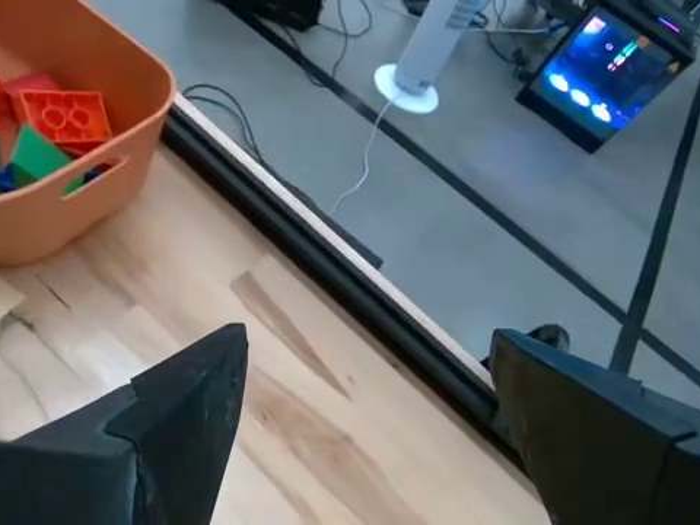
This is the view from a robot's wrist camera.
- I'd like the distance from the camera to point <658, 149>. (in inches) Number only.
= 101.6
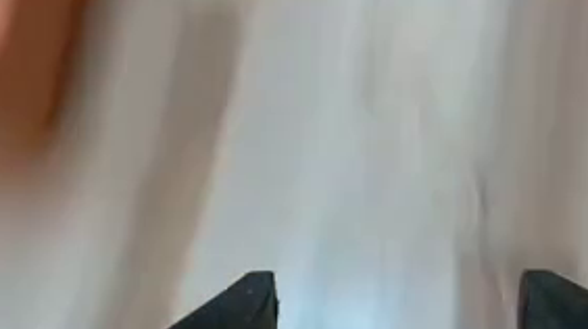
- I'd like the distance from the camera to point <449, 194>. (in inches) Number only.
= 8.9
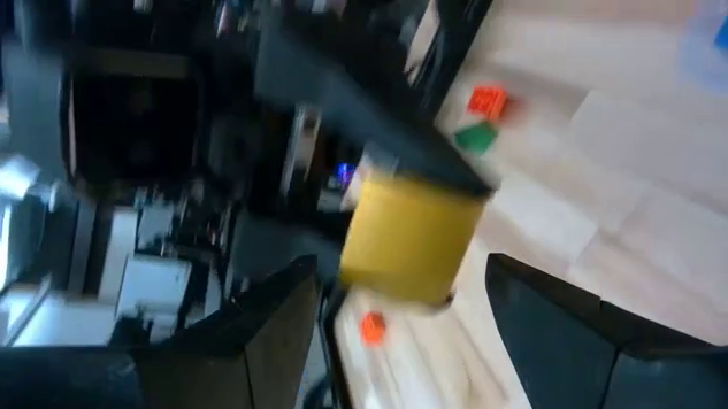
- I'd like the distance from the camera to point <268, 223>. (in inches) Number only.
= 5.3
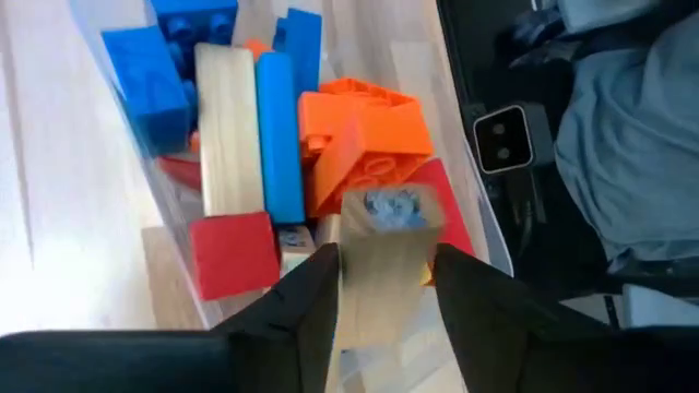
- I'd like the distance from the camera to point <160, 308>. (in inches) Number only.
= 6.9
